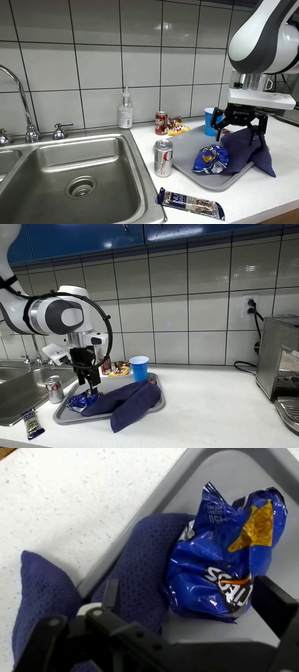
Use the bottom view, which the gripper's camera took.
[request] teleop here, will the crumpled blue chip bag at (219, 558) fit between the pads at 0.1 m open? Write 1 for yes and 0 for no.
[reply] 1
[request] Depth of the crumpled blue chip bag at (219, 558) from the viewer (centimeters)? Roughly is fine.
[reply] I'd say 20 cm.
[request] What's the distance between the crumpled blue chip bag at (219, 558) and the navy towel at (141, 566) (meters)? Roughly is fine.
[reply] Looks like 0.06 m.
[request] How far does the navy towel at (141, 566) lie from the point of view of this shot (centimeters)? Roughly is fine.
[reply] 21 cm or so.
